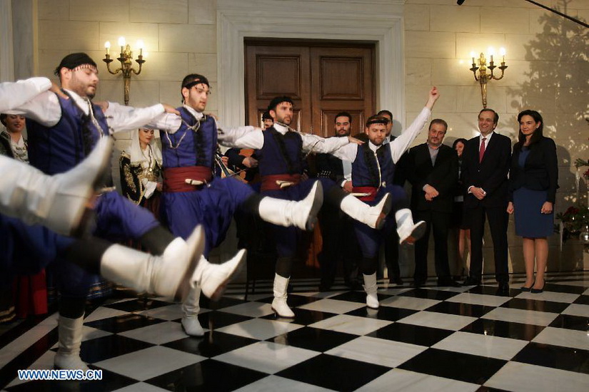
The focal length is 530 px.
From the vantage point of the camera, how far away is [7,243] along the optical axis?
1.95 meters

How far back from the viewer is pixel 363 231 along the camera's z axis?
4.05m

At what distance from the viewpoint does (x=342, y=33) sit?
18.6 feet

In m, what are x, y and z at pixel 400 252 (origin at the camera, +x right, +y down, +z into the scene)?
(1.13, 0.61, 5.71)

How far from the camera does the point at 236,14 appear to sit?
5465mm

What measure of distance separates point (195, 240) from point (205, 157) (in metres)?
1.40

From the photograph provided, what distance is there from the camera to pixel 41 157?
256cm

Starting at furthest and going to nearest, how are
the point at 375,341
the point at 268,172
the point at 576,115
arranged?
the point at 576,115 → the point at 268,172 → the point at 375,341

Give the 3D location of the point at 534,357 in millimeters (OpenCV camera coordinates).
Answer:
(1259, 848, 2807)

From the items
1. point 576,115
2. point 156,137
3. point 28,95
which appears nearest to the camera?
point 28,95

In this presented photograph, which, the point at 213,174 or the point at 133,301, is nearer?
the point at 213,174

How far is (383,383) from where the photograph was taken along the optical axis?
2.44m

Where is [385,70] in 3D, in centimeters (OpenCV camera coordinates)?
(97, -135, 574)

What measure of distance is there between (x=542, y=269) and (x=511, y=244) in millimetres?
1433

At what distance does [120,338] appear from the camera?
3307 mm

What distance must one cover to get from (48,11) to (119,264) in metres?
4.24

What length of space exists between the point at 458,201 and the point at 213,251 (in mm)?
2490

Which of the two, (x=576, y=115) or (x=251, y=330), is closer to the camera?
(x=251, y=330)

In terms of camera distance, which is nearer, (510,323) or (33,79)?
(33,79)

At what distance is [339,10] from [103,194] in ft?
13.2

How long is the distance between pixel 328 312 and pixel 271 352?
1049mm

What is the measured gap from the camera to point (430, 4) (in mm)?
5848

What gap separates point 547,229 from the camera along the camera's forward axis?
4508mm
